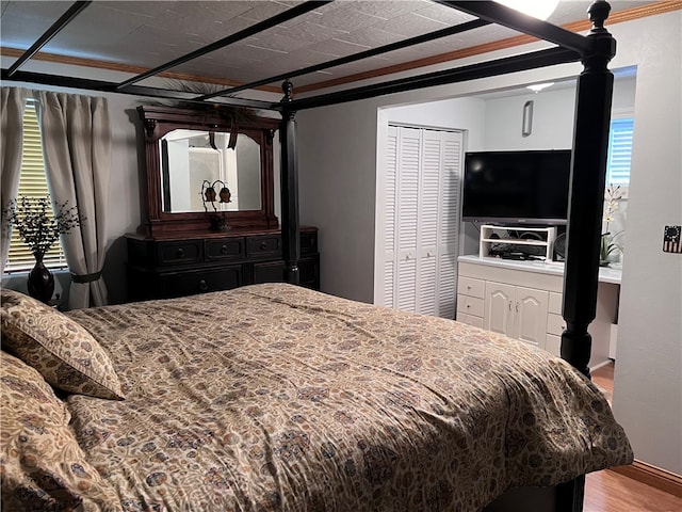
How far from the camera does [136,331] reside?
1.96 m

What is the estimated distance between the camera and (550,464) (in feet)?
5.17

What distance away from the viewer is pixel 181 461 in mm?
1070

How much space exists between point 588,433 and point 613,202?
3.10 metres

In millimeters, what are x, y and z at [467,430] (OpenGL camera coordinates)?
(357, -493, -1429)

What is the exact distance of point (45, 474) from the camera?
865 millimetres

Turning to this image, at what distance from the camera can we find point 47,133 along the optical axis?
11.2 feet

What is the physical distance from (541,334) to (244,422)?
3384mm

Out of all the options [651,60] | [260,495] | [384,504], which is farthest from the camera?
[651,60]

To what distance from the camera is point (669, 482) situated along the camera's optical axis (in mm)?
2490

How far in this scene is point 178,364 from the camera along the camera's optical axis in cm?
165

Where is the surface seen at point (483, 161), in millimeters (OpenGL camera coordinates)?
(1298, 861, -4609)

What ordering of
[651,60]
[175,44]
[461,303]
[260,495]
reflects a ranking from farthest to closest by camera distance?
[461,303], [175,44], [651,60], [260,495]

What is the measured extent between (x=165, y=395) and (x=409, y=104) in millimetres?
3052

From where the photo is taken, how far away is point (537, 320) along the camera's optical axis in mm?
4078

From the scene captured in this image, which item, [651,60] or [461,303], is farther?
[461,303]

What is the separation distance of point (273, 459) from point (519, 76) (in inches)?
108

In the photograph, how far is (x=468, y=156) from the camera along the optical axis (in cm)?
469

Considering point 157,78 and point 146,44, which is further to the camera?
point 157,78

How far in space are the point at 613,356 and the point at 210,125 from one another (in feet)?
12.7

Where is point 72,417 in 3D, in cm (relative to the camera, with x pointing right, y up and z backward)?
(-66, -40, -124)

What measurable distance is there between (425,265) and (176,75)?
2.79 m
